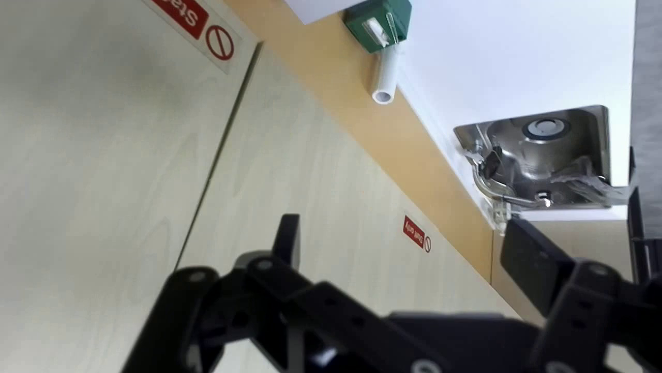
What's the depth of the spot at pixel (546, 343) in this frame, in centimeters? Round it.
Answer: approximately 8 centimeters
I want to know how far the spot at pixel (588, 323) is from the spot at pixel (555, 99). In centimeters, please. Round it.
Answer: approximately 140 centimeters
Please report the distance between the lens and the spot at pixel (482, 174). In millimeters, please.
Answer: approximately 1806 millimeters
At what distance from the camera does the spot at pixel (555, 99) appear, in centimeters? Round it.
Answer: approximately 126 centimeters
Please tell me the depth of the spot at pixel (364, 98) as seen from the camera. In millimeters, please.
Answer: approximately 1070 millimeters
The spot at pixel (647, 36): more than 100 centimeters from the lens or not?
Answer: yep
